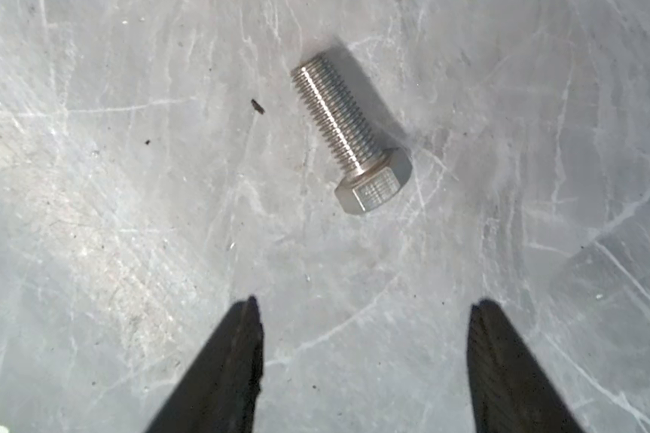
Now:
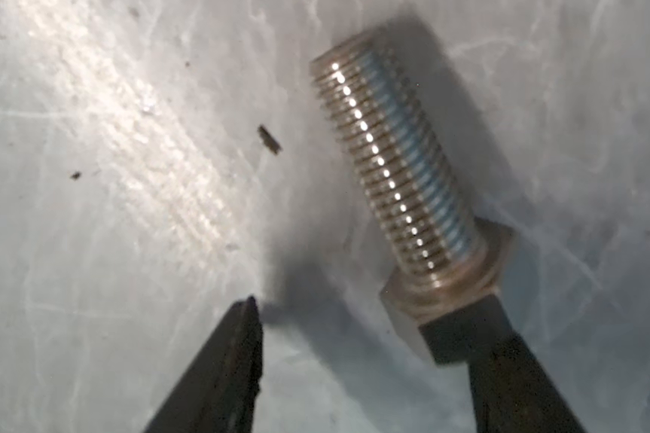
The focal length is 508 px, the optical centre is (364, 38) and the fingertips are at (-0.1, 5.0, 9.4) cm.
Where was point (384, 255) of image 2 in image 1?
[328, 167]
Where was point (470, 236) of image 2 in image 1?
[375, 149]
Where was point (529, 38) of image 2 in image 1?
[387, 36]
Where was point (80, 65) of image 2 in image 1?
[150, 76]
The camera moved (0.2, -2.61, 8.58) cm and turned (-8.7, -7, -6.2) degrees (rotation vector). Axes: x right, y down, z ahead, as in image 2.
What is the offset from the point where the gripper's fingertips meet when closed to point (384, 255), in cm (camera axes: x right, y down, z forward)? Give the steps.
Same point in image 1: (328, 167)
Lens distortion: small
Corrected for the turn = (328, 167) rotated by (8.7, 7, 6.2) degrees = (381, 86)
Disparity in y = 86 - 255 = -169 px
Pixels from centre = 86 - 38 = 48 px
Depth = (focal length * move down - pixels from centre * move ahead) / disparity = (508 * (-2.61) - 48 * 8.58) / (-169) = (-1325.88 - 411.84) / (-169) = -1737.72 / (-169) = 10.3 cm
Right of the camera: about 0.4 cm
Down from the camera: about 4.1 cm
From the fingertips = (right, down, depth) - fingertips = (0.4, 4.1, 10.3) - (-0.1, 5.0, 9.4) = (0.5, -0.9, 0.9) cm
Between the fingers? maybe
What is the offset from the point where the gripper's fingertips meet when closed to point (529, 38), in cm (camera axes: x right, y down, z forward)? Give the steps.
Same point in image 1: (387, 36)
Lens distortion: small
Corrected for the turn = (387, 36) rotated by (8.7, 7, 6.2) degrees = (455, -36)
Disparity in x = 455 - 529 = -74 px
Pixels from centre = 455 - 364 = 91 px
Depth = (focal length * move right - pixels from centre * move ahead) / disparity = (508 * 0.2 - 91 * 8.58) / (-74) = (101.6 - 780.78) / (-74) = -679.18 / (-74) = 9.2 cm
Right of the camera = (x - centre x) * depth / focal length = (529 - 364) * 9.2 / 508 = 3.0 cm
Down from the camera = (y - centre y) * depth / focal length = (38 - 38) * 9.2 / 508 = 0.0 cm
From the fingertips = (right, down, depth) - fingertips = (3.0, 0.0, 9.2) - (-0.1, 5.0, 9.4) = (3.1, -5.0, -0.2) cm
Between the fingers? no
